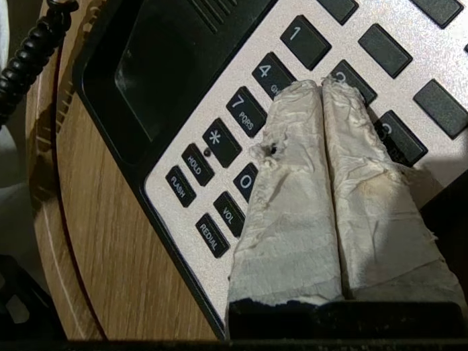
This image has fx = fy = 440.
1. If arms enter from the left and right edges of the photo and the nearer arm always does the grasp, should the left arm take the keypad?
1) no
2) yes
1
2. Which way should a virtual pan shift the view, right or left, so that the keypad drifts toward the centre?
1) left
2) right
2
